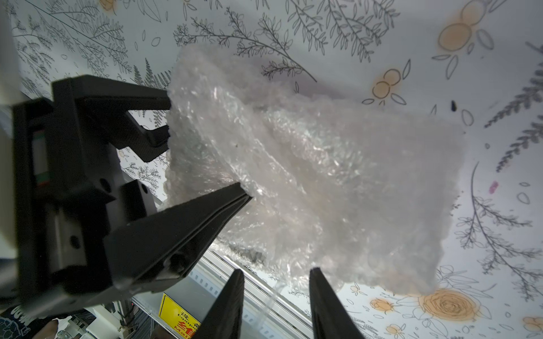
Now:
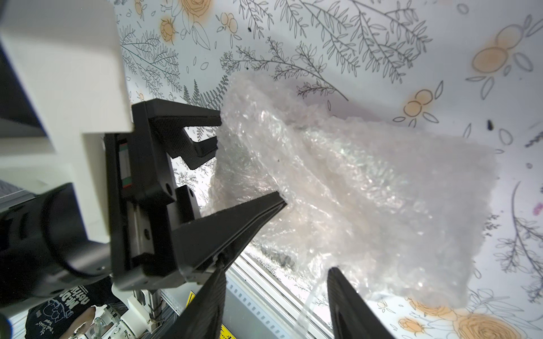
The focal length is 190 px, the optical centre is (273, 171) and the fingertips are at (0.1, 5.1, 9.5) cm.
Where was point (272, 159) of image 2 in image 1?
[229, 145]
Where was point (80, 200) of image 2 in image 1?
out of view
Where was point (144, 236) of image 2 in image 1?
[69, 245]
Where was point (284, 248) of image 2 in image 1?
[252, 244]
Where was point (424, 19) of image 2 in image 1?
out of view
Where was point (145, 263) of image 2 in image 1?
[71, 278]
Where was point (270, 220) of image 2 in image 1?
[236, 214]
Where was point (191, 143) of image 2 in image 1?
[142, 131]
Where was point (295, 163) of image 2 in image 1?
[255, 148]
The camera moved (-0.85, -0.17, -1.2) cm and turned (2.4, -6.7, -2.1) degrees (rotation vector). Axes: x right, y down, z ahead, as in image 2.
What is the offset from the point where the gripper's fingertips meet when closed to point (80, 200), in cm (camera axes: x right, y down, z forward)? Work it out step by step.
Same point in image 1: out of view, so can't triangulate
Depth by eye ~ 8.3 cm
Right of the camera = (x - centre x) * depth / focal length = (80 - 273) * 8.3 / 190 = -8.4 cm
Down from the camera = (y - centre y) * depth / focal length = (200 - 171) * 8.3 / 190 = 1.3 cm
From the fingertips = (right, down, depth) - fingertips = (-8.4, 1.3, 8.3) - (0.1, 5.1, 9.5) = (-8.5, -3.8, -1.2) cm
Between the fingers? no
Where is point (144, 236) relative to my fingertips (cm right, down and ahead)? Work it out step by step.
Same point in image 1: (69, 245)
Lens distortion: small
Corrected for the turn = (69, 245) rotated by (-2.4, 6.7, 2.1) degrees = (107, 239)
Shift in x = 107 - 144 = -37 px
Pixels from centre = 107 - 273 = -166 px
Depth = (focal length * move right - pixels from centre * move ahead) / shift = (190 * (-0.85) - (-166) * (-1.2)) / (-37) = (-161.5 - 199.2) / (-37) = -360.7 / (-37) = 9.7 cm
Right of the camera ~ -6.7 cm
Down from the camera ~ 3.1 cm
From the fingertips = (right, down, depth) - fingertips = (-6.7, 3.1, 9.7) - (0.1, 5.1, 9.5) = (-6.8, -2.0, 0.2) cm
Between the fingers? no
